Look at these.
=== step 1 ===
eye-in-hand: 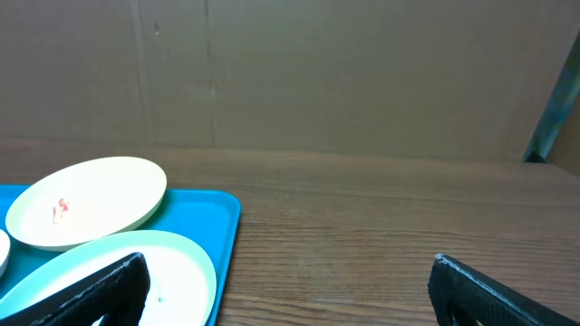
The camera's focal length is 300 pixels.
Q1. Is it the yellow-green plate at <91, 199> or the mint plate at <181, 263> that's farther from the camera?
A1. yellow-green plate

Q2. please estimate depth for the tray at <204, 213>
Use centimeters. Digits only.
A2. 42.3

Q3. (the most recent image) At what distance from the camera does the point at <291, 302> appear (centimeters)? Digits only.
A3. 29.6

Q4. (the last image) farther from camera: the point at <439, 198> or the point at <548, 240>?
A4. point at <439, 198>

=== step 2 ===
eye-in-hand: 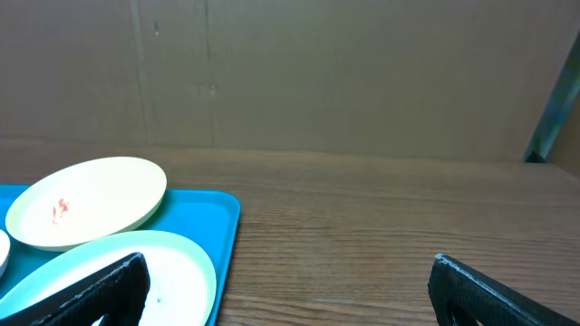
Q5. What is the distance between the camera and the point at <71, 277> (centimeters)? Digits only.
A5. 30.1

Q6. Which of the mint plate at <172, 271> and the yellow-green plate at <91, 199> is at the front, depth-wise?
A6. mint plate

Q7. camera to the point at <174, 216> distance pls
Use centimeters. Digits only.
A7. 41.2

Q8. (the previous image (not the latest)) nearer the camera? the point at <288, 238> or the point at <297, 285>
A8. point at <297, 285>

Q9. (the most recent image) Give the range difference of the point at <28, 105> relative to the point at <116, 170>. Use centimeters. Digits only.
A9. 14.9

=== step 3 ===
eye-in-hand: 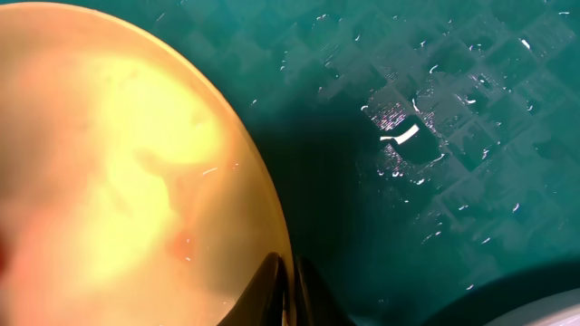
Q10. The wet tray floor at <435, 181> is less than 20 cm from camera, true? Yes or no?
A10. yes

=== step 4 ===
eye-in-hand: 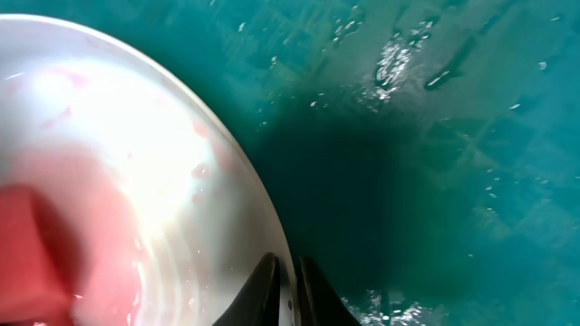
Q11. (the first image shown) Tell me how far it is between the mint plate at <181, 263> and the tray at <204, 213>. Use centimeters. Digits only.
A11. 10.6

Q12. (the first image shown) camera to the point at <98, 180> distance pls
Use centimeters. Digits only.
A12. 45.9

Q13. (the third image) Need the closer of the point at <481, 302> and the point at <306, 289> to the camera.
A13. point at <306, 289>

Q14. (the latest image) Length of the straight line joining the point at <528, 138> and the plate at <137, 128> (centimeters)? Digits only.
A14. 12.4

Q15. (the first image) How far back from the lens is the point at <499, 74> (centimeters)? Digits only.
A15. 54.7

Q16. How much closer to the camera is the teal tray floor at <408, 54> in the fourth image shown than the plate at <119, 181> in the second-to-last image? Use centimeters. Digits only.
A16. 2.1

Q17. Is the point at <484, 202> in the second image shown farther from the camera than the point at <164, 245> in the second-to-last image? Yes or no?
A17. yes

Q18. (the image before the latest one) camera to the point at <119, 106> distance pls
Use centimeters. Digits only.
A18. 10.7

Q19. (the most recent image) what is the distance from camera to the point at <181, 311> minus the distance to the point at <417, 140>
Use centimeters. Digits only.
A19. 2.1

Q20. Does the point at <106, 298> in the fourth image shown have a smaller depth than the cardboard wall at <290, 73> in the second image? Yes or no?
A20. yes

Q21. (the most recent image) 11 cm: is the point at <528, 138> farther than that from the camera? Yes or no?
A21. no

